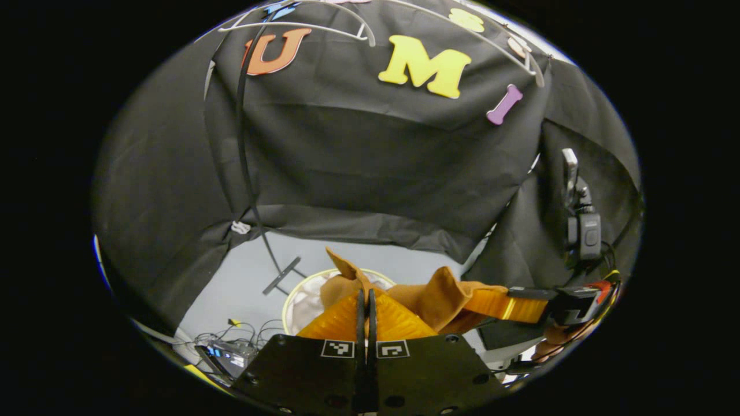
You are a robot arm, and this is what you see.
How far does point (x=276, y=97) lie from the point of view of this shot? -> The depth is 51.1 cm.
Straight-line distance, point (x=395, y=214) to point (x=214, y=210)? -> 109.2 cm
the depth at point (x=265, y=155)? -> Looks like 71.6 cm.
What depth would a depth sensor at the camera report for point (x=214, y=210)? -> Roughly 79.7 cm from the viewpoint.
